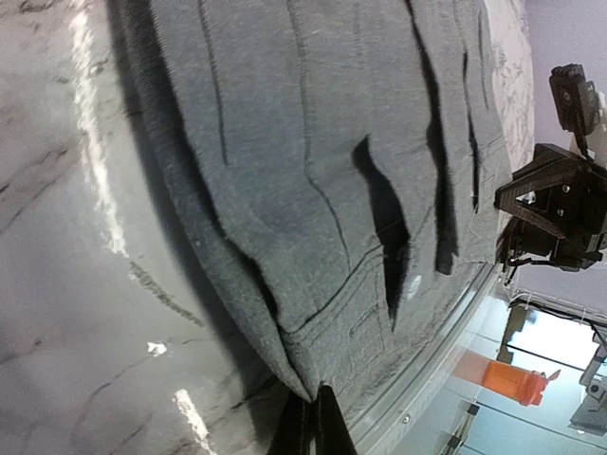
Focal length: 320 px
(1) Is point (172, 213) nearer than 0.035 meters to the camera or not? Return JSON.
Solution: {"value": false}
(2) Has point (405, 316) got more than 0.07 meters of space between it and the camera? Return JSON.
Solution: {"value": true}
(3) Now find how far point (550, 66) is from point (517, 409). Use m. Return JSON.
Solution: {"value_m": 3.094}
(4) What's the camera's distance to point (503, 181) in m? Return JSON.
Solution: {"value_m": 0.224}
